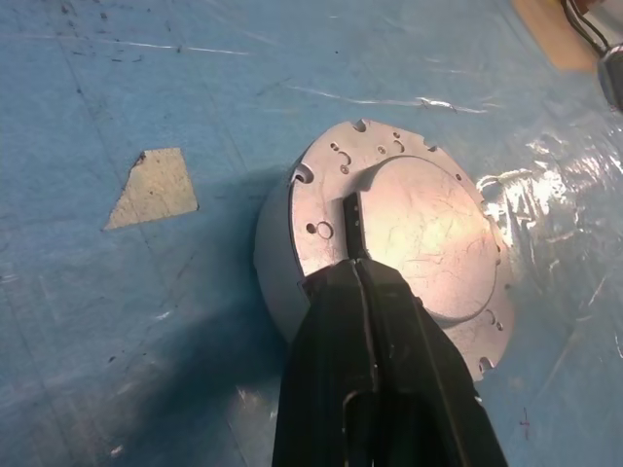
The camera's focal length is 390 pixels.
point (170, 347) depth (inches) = 4.2
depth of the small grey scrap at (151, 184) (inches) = 4.8
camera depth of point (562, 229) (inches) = 11.9
